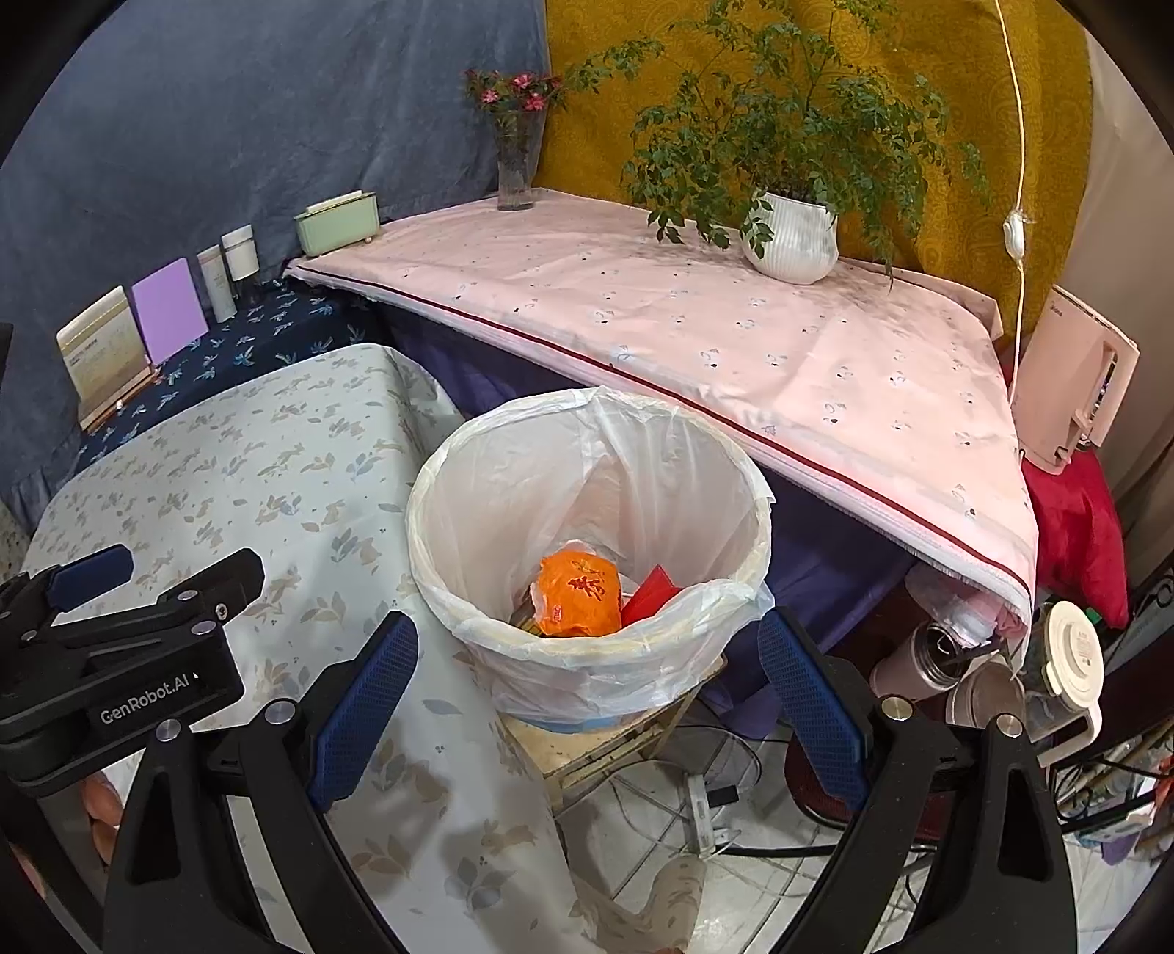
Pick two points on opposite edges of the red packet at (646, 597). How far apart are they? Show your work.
Real span: about 5.5 cm
Opposite edges: (621, 620), (669, 578)
Span in pixels = sqrt((669 - 621)^2 + (620 - 578)^2) = 64 px
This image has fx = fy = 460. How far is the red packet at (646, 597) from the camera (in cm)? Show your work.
Distance from the camera = focal length * real span / span in pixels = 460 * 5.5 / 64 = 39.5 cm
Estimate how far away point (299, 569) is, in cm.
26.6
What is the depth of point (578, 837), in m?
0.697
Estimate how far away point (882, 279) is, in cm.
67.5
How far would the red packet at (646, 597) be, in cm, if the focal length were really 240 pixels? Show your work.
Distance from the camera = focal length * real span / span in pixels = 240 * 5.5 / 64 = 20.6 cm
